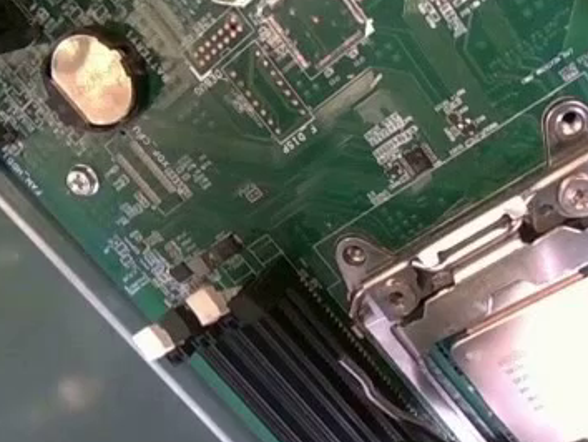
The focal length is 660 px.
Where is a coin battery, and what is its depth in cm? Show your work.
Pixel: (95, 80)
Opposite edges: (96, 30), (96, 130)
Size in the image = 130 − 30 = 100 px
Physical size ≈ 2.2 cm
Distance = focal length × physical size / size in the image = 660 × 2.2 / 100 = 14.5 cm
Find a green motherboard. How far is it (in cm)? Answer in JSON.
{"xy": [343, 39], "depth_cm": 13.4}
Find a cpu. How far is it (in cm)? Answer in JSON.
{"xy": [570, 353], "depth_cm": 14.7}
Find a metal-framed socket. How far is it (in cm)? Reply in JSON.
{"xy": [577, 196], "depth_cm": 13.3}
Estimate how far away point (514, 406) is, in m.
0.157
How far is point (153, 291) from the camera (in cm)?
17.5
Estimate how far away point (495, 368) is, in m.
0.153
